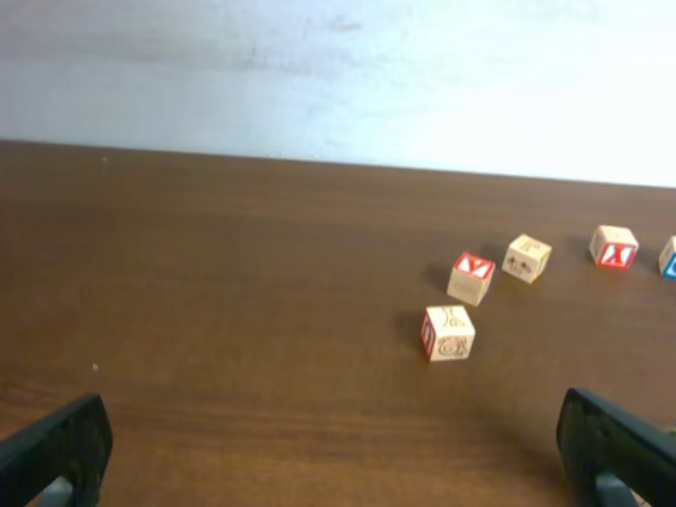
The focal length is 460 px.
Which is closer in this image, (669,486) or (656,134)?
(669,486)

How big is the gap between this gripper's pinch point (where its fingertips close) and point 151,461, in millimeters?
235

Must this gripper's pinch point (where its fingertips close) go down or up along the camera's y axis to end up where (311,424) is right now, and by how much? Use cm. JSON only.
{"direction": "down", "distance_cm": 8.0}

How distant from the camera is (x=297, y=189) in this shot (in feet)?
1.853

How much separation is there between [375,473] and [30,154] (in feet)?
2.023

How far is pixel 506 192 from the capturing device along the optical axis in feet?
1.919

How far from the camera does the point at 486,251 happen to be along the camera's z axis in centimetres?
47.8

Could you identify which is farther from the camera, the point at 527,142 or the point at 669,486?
the point at 527,142

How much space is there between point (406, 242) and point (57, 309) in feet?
1.080

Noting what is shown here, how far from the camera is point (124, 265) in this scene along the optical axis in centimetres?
43.1

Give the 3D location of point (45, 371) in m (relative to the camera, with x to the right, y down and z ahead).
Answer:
(-0.212, 0.085, 0.328)

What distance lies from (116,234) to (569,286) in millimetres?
456

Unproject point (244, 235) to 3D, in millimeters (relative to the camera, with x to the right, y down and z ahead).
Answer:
(-98, -19, 480)

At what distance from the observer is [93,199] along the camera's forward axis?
52.8cm

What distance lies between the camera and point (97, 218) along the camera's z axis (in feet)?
1.615

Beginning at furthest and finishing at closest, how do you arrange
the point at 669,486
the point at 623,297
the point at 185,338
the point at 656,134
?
1. the point at 656,134
2. the point at 623,297
3. the point at 185,338
4. the point at 669,486

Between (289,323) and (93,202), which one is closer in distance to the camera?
(289,323)

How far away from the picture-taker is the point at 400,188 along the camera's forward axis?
58.0 centimetres

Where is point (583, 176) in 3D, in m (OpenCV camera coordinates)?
(0.333, -0.104, 0.617)

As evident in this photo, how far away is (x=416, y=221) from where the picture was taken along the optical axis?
518 millimetres

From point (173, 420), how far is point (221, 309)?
0.109 m

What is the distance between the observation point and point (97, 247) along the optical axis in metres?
0.452

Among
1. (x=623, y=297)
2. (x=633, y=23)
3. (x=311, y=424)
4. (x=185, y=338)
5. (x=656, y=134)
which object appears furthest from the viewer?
(x=656, y=134)

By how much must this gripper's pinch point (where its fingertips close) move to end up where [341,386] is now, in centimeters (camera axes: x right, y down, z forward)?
(0.4, 6.2, 23.6)

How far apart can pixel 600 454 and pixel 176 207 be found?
19.79 inches

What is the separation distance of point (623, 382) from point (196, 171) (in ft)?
1.693

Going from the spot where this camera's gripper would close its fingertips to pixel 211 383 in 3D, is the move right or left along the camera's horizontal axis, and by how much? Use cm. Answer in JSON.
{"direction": "left", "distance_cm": 8.9}
